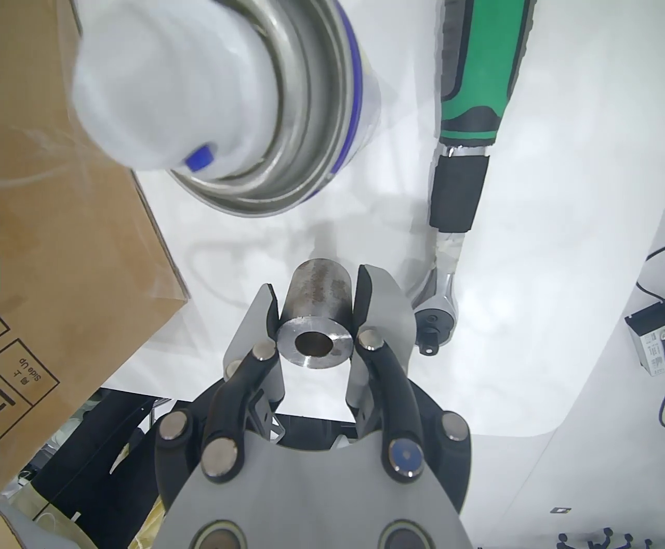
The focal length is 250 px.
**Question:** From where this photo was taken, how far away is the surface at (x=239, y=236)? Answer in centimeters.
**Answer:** 17.1cm

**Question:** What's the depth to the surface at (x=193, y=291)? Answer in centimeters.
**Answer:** 21.5cm

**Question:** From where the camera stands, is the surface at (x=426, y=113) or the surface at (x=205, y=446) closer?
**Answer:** the surface at (x=205, y=446)

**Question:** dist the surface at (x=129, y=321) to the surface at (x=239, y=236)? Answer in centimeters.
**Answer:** 9.1cm

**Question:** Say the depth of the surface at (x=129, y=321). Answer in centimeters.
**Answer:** 16.4cm

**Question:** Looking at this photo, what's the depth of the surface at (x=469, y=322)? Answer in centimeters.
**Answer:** 16.6cm

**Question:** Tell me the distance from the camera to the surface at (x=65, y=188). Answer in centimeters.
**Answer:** 12.3cm

